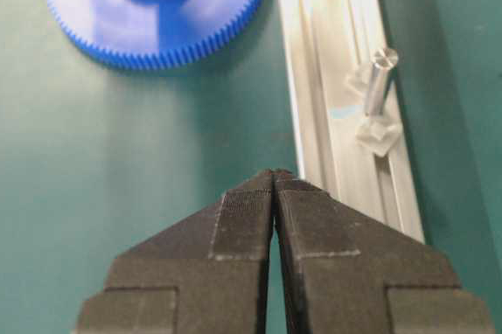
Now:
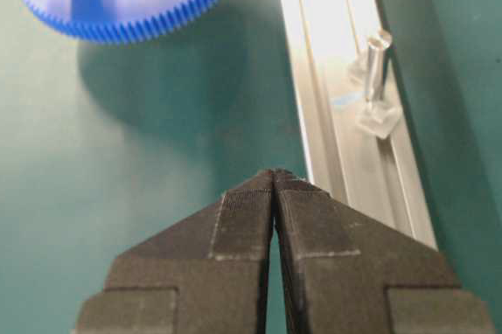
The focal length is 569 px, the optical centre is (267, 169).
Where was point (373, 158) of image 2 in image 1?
[369, 175]
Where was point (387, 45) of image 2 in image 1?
[393, 65]
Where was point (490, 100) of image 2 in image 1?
[489, 117]
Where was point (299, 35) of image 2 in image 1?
[298, 39]
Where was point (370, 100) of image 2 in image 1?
[369, 115]
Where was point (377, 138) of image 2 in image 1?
[375, 155]
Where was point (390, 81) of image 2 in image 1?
[391, 96]
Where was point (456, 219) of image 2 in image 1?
[449, 240]
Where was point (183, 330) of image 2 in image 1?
on the gripper
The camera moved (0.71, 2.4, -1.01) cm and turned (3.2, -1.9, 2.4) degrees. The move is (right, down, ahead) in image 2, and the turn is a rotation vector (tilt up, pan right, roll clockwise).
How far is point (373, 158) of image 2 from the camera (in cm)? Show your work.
In image 1: (369, 175)
Lens distortion: small
Without the rotation = (369, 175) rotated by (-3.2, 1.9, -2.4) degrees = (390, 202)
Disparity in y = 202 - 158 = 44 px
Pixels from centre = 202 - 169 = 33 px
Depth = (focal length × move down - pixels from centre × move ahead) / disparity = (569 × 2.4 - 33 × (-1.01)) / 44 = (1365.6 - (-33.33)) / 44 = 1398.93 / 44 = 31.8 cm
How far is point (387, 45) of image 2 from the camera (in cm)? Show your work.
In image 1: (393, 65)
Lens distortion: small
Without the rotation = (393, 65) rotated by (-3.2, 1.9, -2.4) degrees = (408, 91)
Disparity in y = 91 - 45 = 46 px
Pixels from centre = 91 - 169 = -78 px
Depth = (focal length × move down - pixels from centre × move ahead) / disparity = (569 × 2.4 - (-78) × (-1.01)) / 46 = (1365.6 - 78.78) / 46 = 1286.82 / 46 = 28.0 cm
